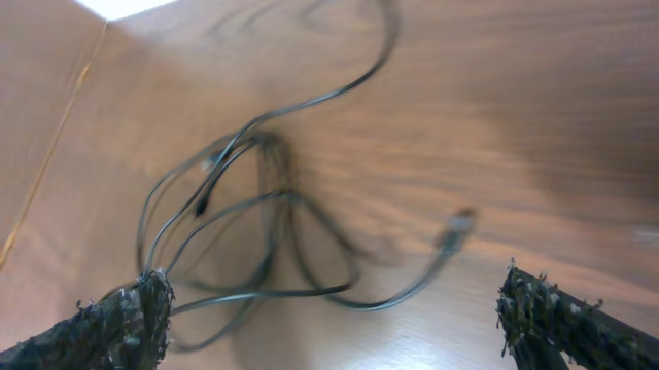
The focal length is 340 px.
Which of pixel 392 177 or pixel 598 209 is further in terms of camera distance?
pixel 392 177

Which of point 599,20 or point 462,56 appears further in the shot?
point 462,56

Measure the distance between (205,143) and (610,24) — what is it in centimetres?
43.9

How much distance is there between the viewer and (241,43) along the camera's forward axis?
0.49 meters

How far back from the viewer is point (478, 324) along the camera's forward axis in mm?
228

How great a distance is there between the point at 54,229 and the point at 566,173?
85.1 centimetres

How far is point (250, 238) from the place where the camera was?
368 millimetres

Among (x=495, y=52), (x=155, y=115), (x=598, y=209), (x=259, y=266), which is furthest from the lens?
(x=155, y=115)

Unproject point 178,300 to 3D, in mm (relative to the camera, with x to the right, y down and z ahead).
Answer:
(-180, 143, 404)

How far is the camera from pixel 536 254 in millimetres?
221

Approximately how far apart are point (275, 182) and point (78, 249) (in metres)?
0.46

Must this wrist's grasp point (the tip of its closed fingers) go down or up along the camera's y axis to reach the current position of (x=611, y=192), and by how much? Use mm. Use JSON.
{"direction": "up", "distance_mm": 29}

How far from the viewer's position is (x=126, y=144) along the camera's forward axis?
0.60m

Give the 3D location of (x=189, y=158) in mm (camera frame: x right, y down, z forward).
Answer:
(-194, -35, 475)

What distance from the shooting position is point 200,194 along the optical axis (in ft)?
1.44

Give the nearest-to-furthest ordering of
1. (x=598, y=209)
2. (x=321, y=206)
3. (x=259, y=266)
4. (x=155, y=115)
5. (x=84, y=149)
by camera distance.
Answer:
(x=598, y=209) < (x=321, y=206) < (x=259, y=266) < (x=155, y=115) < (x=84, y=149)

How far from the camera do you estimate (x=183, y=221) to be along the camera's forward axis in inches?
17.39

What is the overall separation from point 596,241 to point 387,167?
0.512 ft

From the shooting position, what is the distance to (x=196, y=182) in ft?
1.48

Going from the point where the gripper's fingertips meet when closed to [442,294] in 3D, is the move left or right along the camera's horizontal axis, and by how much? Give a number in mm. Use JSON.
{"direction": "right", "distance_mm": 86}

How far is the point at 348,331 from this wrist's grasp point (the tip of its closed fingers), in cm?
20.4

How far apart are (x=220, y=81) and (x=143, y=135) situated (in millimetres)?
192

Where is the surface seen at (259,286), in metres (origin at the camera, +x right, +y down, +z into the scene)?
(-0.068, 0.106, 0.342)

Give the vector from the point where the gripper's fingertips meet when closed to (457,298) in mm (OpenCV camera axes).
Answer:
(95, 49, 145)

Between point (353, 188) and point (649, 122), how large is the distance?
0.21 metres

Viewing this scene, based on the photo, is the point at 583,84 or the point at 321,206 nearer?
the point at 583,84

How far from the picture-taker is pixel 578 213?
0.707 feet
